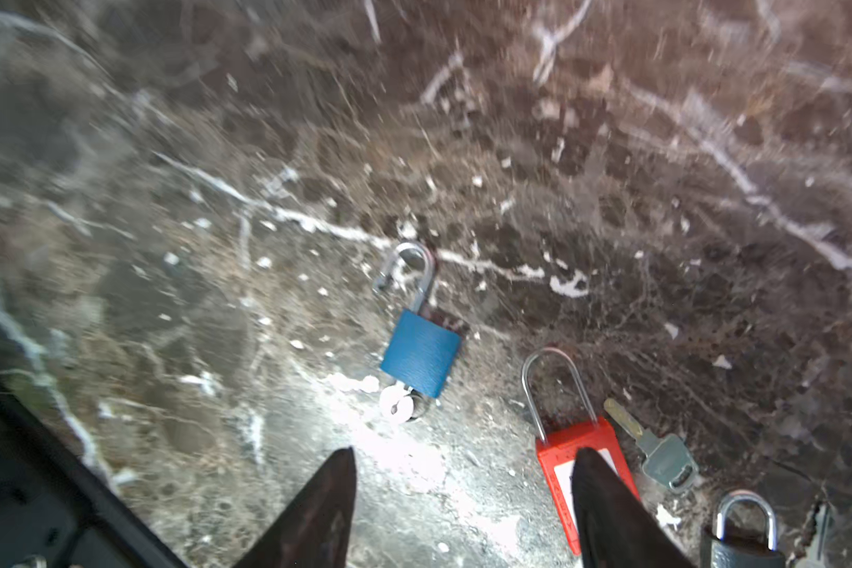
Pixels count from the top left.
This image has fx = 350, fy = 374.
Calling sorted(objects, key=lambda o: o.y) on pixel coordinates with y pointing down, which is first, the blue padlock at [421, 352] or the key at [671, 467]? the blue padlock
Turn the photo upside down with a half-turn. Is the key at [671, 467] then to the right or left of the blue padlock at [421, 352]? left
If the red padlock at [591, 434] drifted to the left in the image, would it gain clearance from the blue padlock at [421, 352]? no
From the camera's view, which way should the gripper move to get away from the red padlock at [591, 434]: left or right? left
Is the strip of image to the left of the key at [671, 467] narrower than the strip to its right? no
